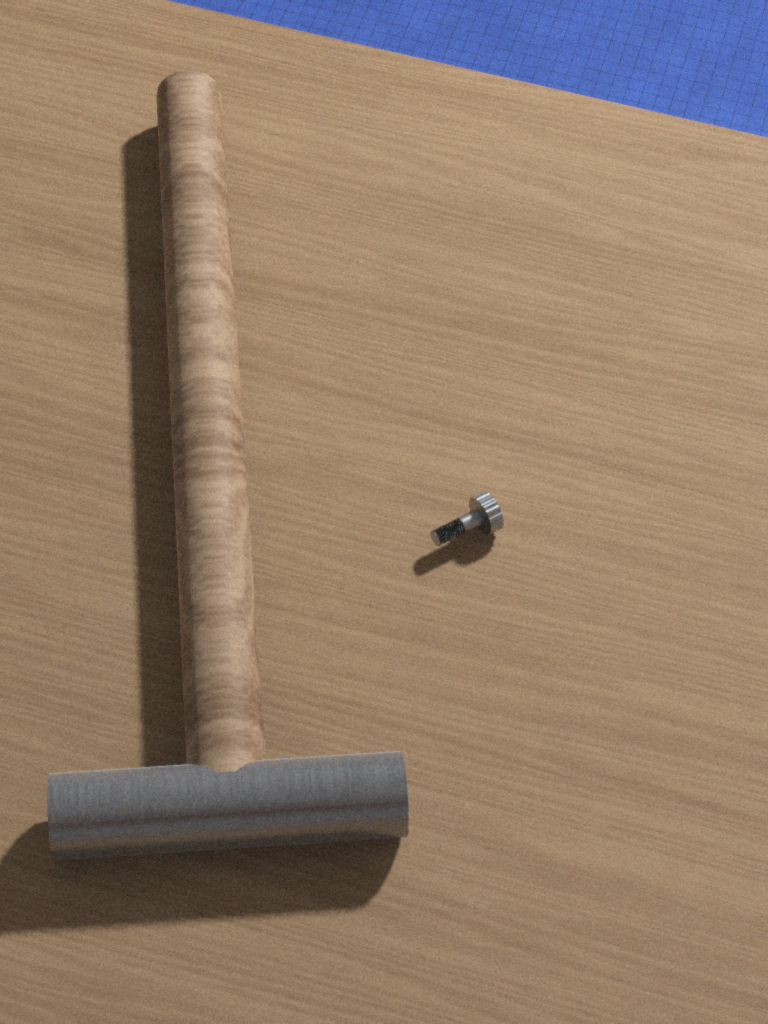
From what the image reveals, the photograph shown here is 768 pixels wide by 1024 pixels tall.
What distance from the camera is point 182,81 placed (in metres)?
0.89

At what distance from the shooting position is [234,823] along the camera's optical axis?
71.0 cm

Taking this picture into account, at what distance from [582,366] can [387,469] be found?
86 millimetres

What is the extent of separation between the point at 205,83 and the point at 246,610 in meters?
0.24

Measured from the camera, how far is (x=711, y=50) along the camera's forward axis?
2.27m

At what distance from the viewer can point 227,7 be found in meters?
2.29

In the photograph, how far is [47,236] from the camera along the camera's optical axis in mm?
876

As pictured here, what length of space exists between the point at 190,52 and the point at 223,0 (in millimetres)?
1394

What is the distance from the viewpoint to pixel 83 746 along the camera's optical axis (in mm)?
748

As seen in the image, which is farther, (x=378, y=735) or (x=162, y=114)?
(x=162, y=114)

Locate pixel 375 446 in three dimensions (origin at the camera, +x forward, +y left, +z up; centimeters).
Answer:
(82.2, 0.3, 2.3)

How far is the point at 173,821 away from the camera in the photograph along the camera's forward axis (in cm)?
70.8

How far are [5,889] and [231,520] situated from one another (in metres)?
0.14

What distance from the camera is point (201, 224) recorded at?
847 millimetres

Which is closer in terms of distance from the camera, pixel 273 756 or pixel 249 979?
pixel 249 979

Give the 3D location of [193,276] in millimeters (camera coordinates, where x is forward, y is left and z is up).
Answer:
(832, 68, 85)

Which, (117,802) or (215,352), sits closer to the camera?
(117,802)

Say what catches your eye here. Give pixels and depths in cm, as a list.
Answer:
- bolt (477,517): 79.4 cm
